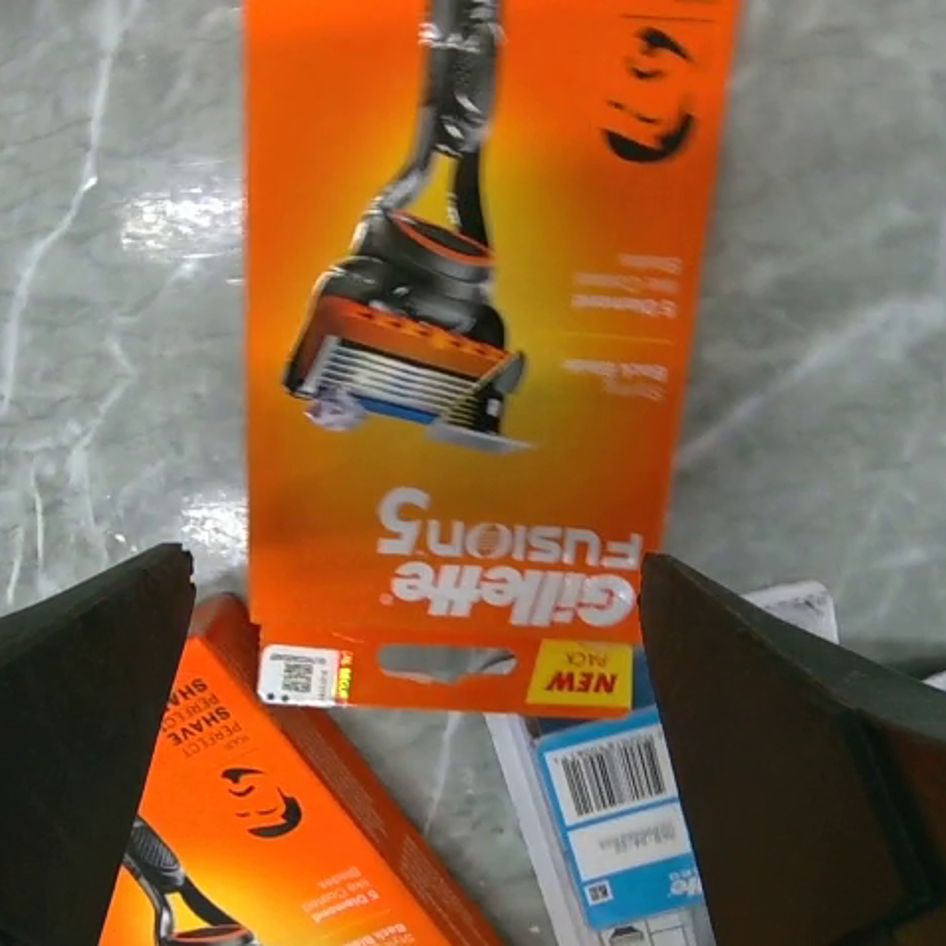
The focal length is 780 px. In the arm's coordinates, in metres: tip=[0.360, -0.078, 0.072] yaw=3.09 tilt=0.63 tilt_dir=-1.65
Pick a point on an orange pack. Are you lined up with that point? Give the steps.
Orange pack: pixel (480, 167)
Spot straight below the gripper: (418, 510)
Offset right in the picture ≈ 0.012 m
Offset up in the picture ≈ 0.077 m
Picture right, in the arm's axes = (cos(yaw), sin(yaw)) = (cos(3.09), sin(3.09)) = (-0.999, 0.052)
Picture up, in the arm's axes = (-sin(yaw), cos(yaw)) = (-0.052, -0.999)
Move = offset right × picture right + offset up × picture up = 0.012 × (-0.999, 0.052) + 0.077 × (-0.052, -0.999) = (-0.016, -0.076) m
Target = tip + move = (0.360, -0.078) + (-0.016, -0.076) = (0.344, -0.154) m
Length of the move = √((-0.016)² + (-0.076)²) = 0.078 m
Lined up (within 0.02 m)? 0.078 ≥ 0.02, so no
